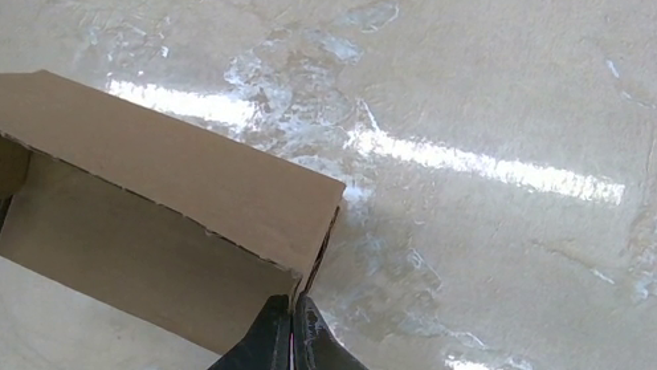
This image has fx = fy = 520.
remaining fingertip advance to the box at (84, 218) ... 3.8 centimetres
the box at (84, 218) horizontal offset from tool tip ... 7.1 centimetres to the left
